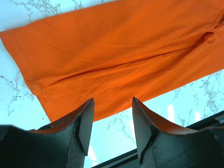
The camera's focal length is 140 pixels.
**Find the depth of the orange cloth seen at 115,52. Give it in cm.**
Roughly 27.0cm.

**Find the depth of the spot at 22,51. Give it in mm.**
Roughly 225mm.

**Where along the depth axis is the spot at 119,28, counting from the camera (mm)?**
Roughly 258mm.

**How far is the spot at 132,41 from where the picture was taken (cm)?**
Roughly 27.2cm.

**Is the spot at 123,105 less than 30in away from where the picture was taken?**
Yep.

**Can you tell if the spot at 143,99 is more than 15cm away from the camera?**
Yep.

